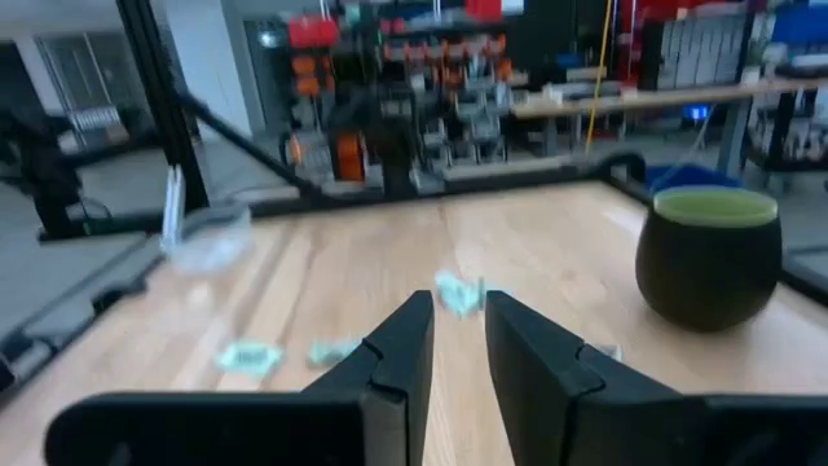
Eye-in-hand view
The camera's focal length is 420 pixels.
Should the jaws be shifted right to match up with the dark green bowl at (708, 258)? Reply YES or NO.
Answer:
YES.
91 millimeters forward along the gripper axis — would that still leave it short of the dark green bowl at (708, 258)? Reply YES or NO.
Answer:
YES.
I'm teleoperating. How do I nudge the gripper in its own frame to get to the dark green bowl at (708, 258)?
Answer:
Right by 218 millimeters, down by 74 millimeters and forward by 199 millimeters.
